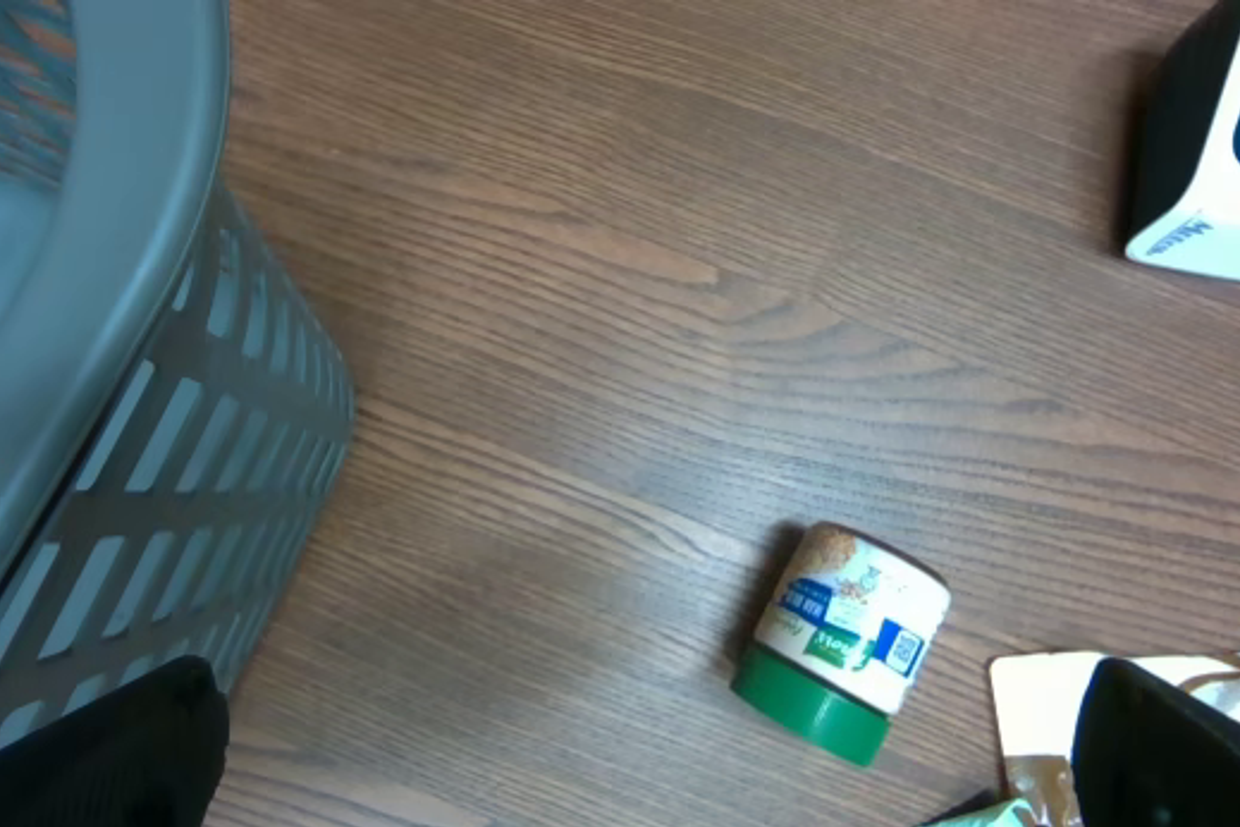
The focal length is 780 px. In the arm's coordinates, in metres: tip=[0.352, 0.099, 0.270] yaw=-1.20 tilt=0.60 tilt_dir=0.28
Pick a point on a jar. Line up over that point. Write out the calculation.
Jar: at (832, 660)
Spot straight below the gripper: (574, 582)
Error right in the picture ~ 0.101 m
Error up in the picture ~ -0.027 m
Picture right, in the arm's axes = (cos(yaw), sin(yaw)) = (cos(-1.20), sin(-1.20)) = (0.362, -0.932)
Picture up, in the arm's axes = (-sin(yaw), cos(yaw)) = (0.932, 0.362)
Move = error right * picture right + error up * picture up = 0.101 * (0.362, -0.932) + (-0.027) * (0.932, 0.362) = (0.011, -0.104) m
Goal = tip + move = (0.352, 0.099) + (0.011, -0.104) = (0.363, -0.005) m
Length of the move = sqrt(0.011**2 + (-0.104)**2) = 0.105 m
Lined up before the move (within 0.02 m)? 0.105 >= 0.02, so no
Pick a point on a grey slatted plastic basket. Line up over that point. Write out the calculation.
Grey slatted plastic basket: at (99, 386)
Spot straight below the gripper: (574, 582)
Error right in the picture ~ -0.066 m
Error up in the picture ~ 0.038 m
Picture right, in the arm's axes = (cos(yaw), sin(yaw)) = (cos(-1.20), sin(-1.20)) = (0.362, -0.932)
Picture up, in the arm's axes = (-sin(yaw), cos(yaw)) = (0.932, 0.362)
Move = error right * picture right + error up * picture up = -0.066 * (0.362, -0.932) + 0.038 * (0.932, 0.362) = (0.012, 0.075) m
Goal = tip + move = (0.352, 0.099) + (0.012, 0.075) = (0.364, 0.174) m
Length of the move = sqrt(0.012**2 + 0.075**2) = 0.076 m
Lined up before the move (within 0.02 m)? 0.076 >= 0.02, so no
